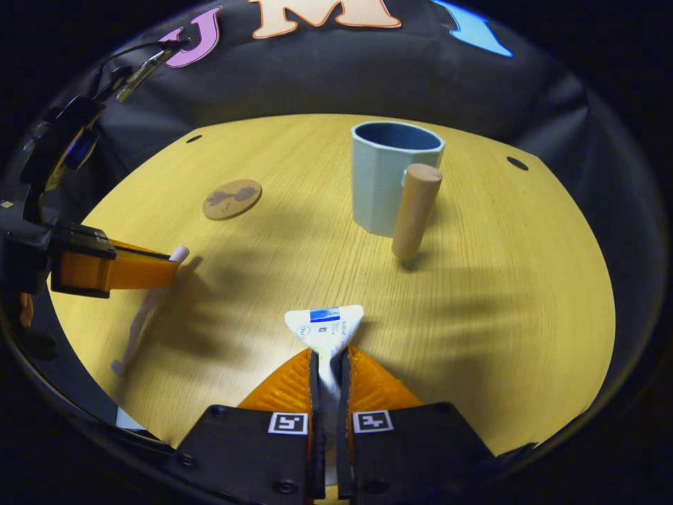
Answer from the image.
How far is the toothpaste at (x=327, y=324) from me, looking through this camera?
13.3 centimetres

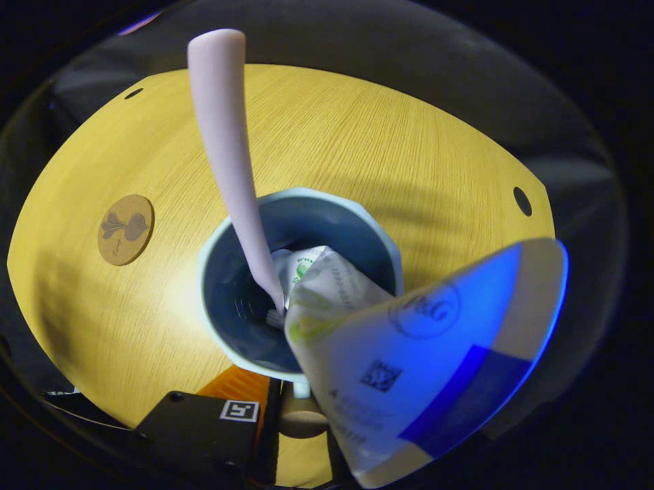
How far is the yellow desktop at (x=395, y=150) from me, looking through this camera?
21.8 centimetres

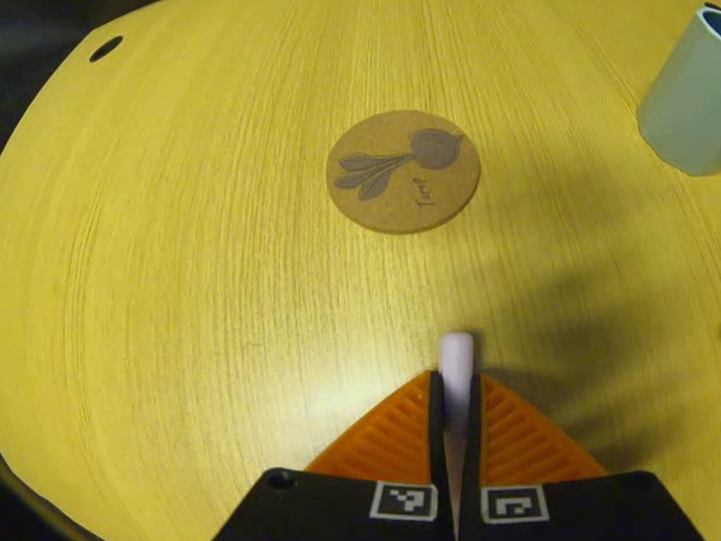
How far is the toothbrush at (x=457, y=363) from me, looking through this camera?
14.4 centimetres

